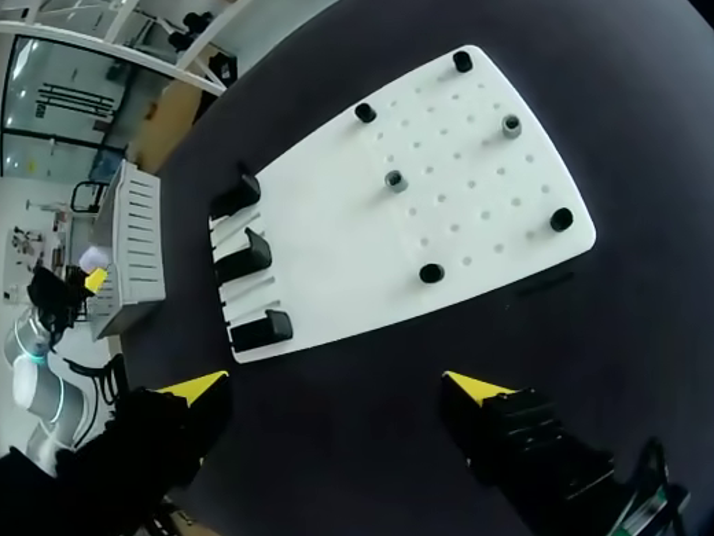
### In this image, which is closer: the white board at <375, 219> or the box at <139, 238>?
The white board.

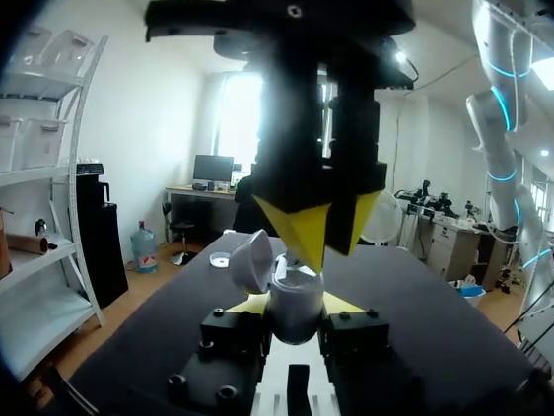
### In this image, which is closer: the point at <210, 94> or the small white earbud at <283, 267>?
The small white earbud at <283, 267>.

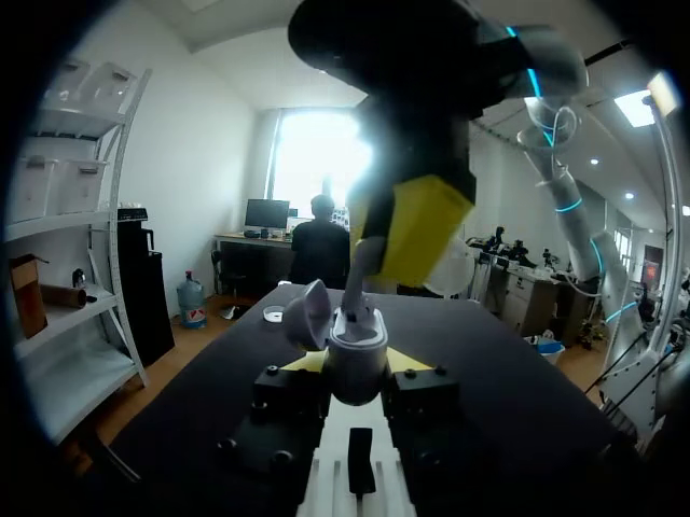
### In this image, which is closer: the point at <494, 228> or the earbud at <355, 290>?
The earbud at <355, 290>.

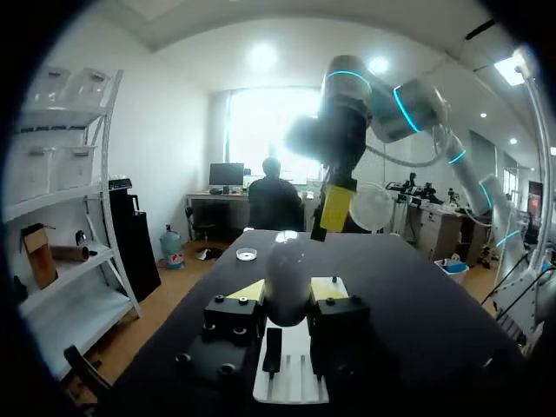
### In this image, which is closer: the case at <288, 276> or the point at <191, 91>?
The case at <288, 276>.

